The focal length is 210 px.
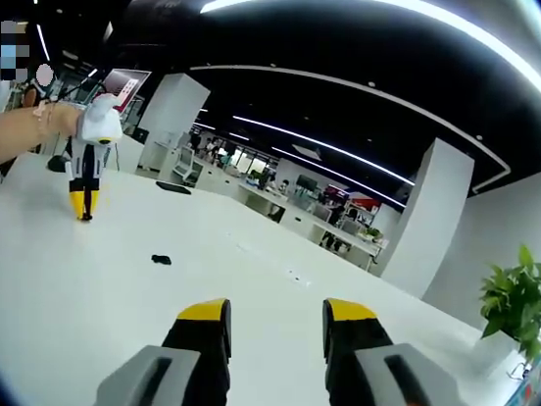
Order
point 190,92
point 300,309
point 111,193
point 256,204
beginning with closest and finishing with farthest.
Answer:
point 300,309, point 111,193, point 256,204, point 190,92

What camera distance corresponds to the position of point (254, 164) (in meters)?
4.197

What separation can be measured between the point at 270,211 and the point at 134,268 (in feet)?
10.693

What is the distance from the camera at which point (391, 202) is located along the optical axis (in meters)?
3.720

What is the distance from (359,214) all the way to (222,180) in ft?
8.992

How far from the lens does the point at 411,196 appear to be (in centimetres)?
239.0

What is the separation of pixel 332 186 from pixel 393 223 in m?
1.537

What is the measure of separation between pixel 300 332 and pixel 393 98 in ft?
8.397

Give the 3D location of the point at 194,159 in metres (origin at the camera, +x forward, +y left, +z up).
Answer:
(3.240, 1.269, 0.735)

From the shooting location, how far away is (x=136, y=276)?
217 mm

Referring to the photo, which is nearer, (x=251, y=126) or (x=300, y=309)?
(x=300, y=309)

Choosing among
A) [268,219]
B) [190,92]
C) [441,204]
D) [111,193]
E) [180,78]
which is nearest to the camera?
[111,193]

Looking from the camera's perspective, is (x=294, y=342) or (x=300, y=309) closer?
(x=294, y=342)

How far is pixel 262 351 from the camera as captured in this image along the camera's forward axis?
19.5cm

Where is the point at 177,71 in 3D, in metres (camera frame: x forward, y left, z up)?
(3.665, 2.132, 3.026)

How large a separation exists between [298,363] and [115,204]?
0.463 metres

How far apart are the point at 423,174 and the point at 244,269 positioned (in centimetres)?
271.5

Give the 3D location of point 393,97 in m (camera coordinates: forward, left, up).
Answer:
(1.867, -1.413, 1.254)

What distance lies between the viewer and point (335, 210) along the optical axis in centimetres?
404.2

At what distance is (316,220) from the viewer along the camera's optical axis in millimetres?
2582

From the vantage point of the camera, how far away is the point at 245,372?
6.08 inches

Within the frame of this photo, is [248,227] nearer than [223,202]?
Yes

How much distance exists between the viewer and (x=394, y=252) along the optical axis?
2063mm
